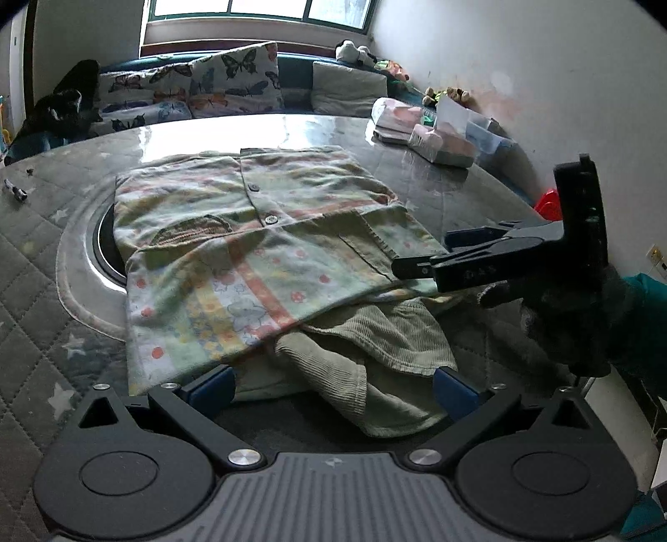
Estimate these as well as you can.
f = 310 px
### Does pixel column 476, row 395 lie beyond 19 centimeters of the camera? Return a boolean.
False

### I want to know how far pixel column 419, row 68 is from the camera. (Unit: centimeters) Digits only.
201.5

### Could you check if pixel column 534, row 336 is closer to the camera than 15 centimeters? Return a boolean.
False

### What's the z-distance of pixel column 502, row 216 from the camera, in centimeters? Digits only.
45.7

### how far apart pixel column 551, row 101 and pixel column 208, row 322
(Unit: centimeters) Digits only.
209.6

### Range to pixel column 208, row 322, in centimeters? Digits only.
18.8

